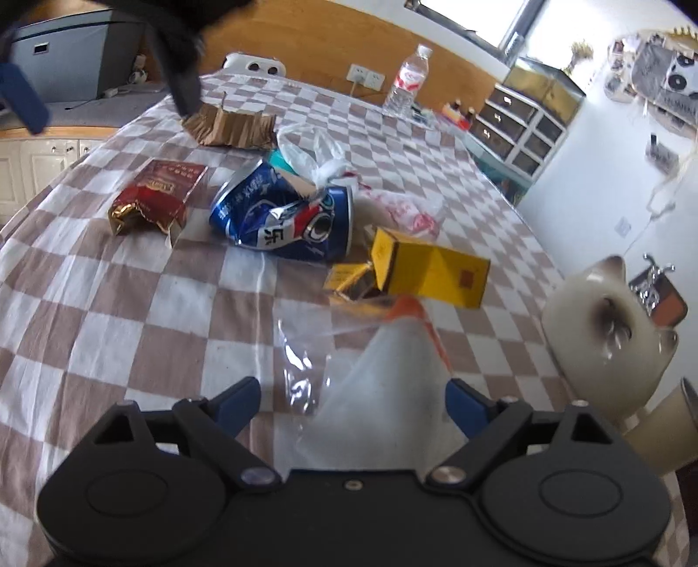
Judging by eye, point <188, 299> is 17.1 centimetres from the camera.
Measured from the camera, point <529, 62> is 92.6 centimetres away.
Checking point <312, 421> against point <326, 523>, the one with less depth is point <326, 523>.
Looking through the camera, point <576, 162> is about 94.8 centimetres away.
Point <84, 298> has a depth from the camera of 13.7 centimetres.
The z-distance from the camera to point <118, 388> is 11.9 centimetres.
